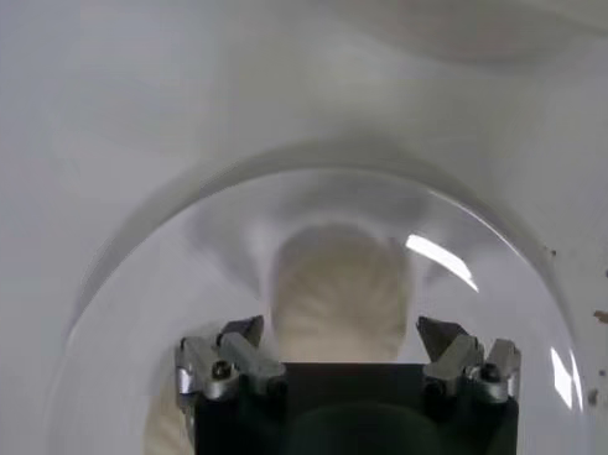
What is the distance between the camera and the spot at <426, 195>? About 22.9 centimetres.
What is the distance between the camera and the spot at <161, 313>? About 23.3 centimetres.
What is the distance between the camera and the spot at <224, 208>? About 22.5 centimetres.
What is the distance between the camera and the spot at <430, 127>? About 25.9 centimetres.
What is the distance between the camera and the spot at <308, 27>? About 25.4 centimetres.
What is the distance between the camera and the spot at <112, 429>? About 23.3 centimetres.
